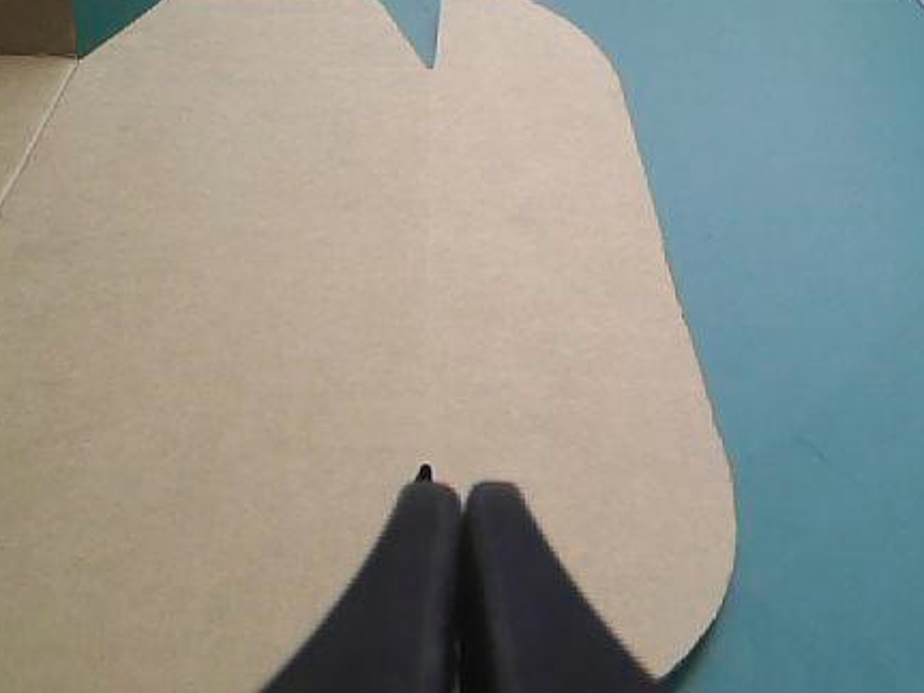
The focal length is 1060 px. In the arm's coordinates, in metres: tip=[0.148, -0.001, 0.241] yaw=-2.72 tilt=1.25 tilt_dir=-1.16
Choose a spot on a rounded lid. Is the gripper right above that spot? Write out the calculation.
Rounded lid: at (277, 305)
Where the gripper would land: below the picture
Gap right in the picture ~ -0.060 m
Gap up in the picture ~ 0.231 m
Picture right, in the arm's axes = (cos(yaw), sin(yaw)) = (cos(-2.72), sin(-2.72)) = (-0.912, -0.409)
Picture up, in the arm's axes = (-sin(yaw), cos(yaw)) = (0.409, -0.912)
Move = gap right * picture right + gap up * picture up = -0.060 * (-0.912, -0.409) + 0.231 * (0.409, -0.912) = (0.149, -0.186) m
Target = tip + move = (0.148, -0.001) + (0.149, -0.186) = (0.297, -0.187) m
Length of the move = sqrt(0.149**2 + (-0.186)**2) = 0.238 m
Lined up (within 0.02 m)? 0.238 >= 0.02, so no
